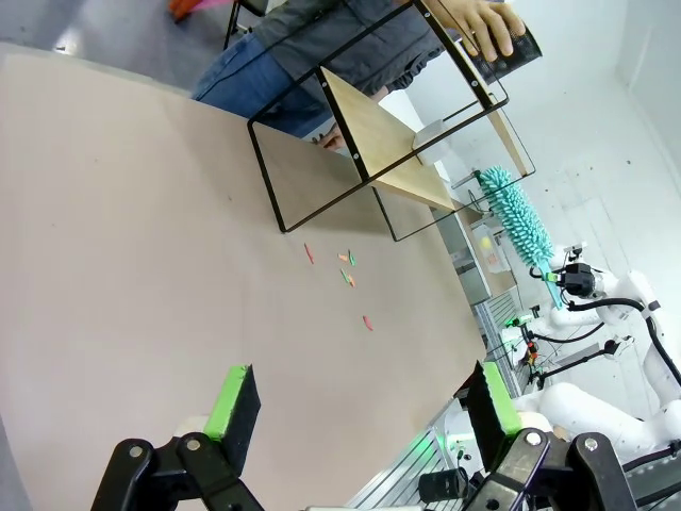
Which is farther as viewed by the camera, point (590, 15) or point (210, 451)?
point (590, 15)

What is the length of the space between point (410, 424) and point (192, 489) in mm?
621

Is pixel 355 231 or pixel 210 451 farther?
pixel 355 231

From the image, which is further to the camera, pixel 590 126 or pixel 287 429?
pixel 590 126

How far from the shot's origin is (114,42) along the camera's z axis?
114.4 centimetres

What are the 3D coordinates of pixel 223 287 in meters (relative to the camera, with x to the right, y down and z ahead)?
(-0.150, 0.015, 0.448)

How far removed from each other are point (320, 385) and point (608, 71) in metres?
3.243

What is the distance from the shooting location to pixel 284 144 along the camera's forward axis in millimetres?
724

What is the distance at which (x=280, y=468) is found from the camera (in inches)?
15.34

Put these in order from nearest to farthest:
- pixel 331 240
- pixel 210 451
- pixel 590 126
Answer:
pixel 210 451 → pixel 331 240 → pixel 590 126

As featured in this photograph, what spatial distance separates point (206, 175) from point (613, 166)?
9.237 ft

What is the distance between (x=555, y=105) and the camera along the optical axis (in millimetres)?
2474

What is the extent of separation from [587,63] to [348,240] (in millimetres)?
2710

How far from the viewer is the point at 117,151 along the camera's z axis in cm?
38.7

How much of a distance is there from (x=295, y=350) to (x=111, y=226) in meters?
0.279

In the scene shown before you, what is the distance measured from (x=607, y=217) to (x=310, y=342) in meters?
2.580

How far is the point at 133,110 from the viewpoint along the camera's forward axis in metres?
0.430

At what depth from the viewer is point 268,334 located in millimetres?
475

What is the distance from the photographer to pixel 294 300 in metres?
0.546

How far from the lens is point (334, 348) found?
0.573 meters

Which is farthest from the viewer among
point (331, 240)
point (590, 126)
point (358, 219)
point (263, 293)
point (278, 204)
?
point (590, 126)

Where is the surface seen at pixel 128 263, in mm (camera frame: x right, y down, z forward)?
(-225, -12, 349)

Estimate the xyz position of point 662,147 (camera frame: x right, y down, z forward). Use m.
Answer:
(2.305, -0.940, 2.029)
